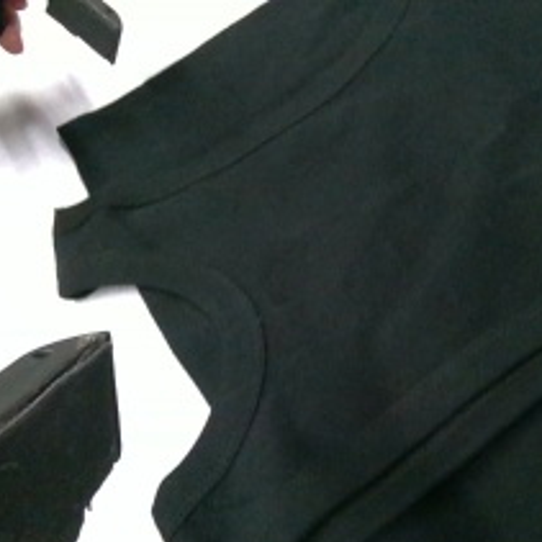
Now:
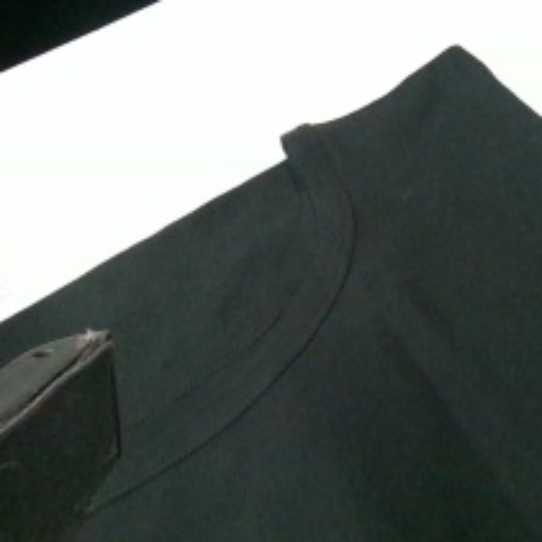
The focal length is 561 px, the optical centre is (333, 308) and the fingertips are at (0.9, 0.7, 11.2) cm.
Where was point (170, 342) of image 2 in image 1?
[278, 66]
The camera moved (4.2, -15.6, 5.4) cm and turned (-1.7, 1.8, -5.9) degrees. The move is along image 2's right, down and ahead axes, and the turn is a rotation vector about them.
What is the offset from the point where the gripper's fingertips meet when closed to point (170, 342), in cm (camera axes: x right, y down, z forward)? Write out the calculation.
In image 1: (278, 66)
Lens distortion: small
Corrected for the turn = (278, 66) rotated by (1.7, -1.8, 5.9) degrees = (286, 40)
Parallax in y = 40 − 342 = -302 px
Pixels from centre = 40 − 308 = -268 px
Depth = (focal length × move down − pixels from centre × move ahead) ÷ parallax = (561 × (-15.6) − (-268) × 5.4) ÷ (-302) = (-8751.6 − (-1447.2)) ÷ (-302) = -7304.4 ÷ (-302) = 24.2 cm
Right of the camera = (x − centre x) × depth ÷ focal length = (170 − 333) × 24.2 ÷ 561 = -7.0 cm
Down from the camera = (y − centre y) × depth ÷ focal length = (342 − 308) × 24.2 ÷ 561 = 1.5 cm
From the fingertips = (right, down, depth) − fingertips = (-7.0, 1.5, 24.2) − (0.9, 0.7, 11.2) = (-7.9, 0.8, 13.0) cm
If I closed now, would that point be between the fingertips? no
